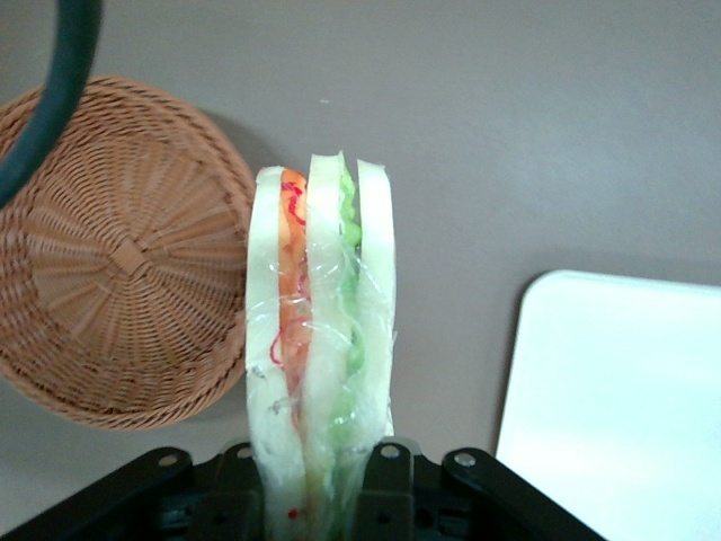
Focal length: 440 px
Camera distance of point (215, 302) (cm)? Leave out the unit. 39.3
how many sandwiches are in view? There is one sandwich.
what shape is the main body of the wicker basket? It's round, like a shallow bowl.
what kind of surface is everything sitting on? Everything is on a plain, flat grey surface.
